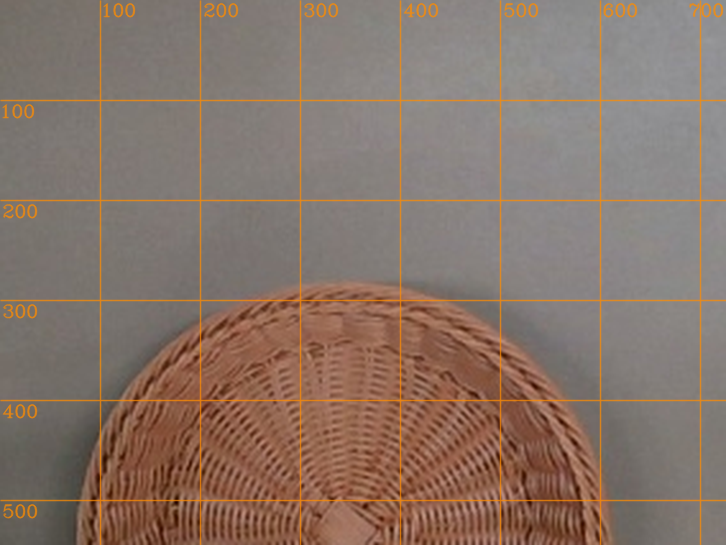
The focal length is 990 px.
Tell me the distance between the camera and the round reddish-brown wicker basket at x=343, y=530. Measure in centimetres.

~58.1 cm

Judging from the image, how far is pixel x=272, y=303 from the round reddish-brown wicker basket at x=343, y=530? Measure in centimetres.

~15.0 cm

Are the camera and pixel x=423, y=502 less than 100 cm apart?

Yes

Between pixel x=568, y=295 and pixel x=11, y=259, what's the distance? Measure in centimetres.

~33.0 cm

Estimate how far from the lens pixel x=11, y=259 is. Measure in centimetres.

~58.4 cm

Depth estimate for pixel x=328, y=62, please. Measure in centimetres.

~57.9 cm

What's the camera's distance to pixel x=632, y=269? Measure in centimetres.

~58.6 cm

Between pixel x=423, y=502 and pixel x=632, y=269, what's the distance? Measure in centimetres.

~18.4 cm

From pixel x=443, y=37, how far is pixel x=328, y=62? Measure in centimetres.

~6.8 cm

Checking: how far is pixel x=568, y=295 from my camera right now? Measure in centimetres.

~58.6 cm

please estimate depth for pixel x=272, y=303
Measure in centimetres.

~53.2 cm

